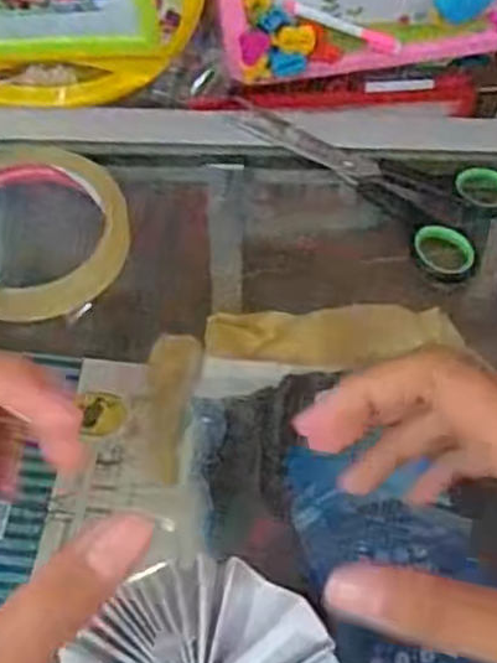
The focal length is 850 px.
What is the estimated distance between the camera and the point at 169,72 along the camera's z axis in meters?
0.751

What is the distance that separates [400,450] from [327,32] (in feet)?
1.740

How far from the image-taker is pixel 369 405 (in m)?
0.239

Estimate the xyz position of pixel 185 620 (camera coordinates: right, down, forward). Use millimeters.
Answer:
(-22, 102, 307)

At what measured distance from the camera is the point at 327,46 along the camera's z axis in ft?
2.361

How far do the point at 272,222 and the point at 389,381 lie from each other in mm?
438

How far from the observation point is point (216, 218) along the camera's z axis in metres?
0.678

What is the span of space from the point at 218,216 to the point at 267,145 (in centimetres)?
22.0

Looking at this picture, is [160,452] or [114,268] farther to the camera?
[160,452]

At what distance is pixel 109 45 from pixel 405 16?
0.821 feet

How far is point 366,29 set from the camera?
71.1 cm

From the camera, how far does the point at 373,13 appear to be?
0.701m

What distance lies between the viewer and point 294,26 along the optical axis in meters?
0.700

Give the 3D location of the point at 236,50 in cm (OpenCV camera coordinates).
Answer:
(-1.0, -23.7, 70.8)

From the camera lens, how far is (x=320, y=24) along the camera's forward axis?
2.307ft

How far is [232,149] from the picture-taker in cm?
46.5

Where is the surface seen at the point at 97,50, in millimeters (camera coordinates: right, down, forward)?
(-125, -233, 702)

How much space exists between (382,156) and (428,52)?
35.5cm
